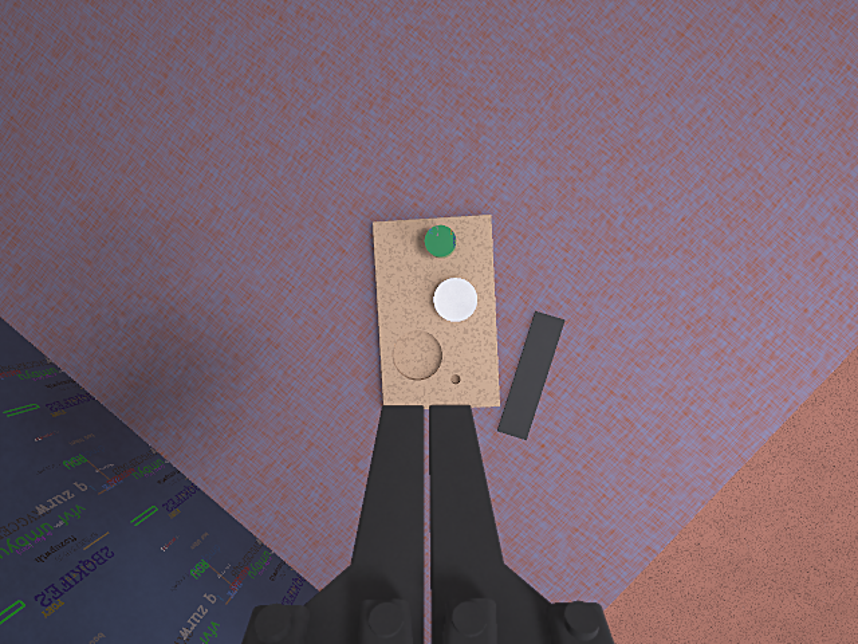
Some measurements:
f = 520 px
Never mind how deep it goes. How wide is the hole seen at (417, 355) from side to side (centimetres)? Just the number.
4.8
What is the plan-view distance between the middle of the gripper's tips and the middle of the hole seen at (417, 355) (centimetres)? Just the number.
4.8
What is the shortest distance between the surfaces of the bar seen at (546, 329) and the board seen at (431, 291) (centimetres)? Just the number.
0.6
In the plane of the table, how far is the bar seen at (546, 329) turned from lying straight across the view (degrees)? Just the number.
73
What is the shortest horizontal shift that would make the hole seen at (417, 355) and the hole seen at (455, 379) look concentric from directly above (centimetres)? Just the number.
4.2
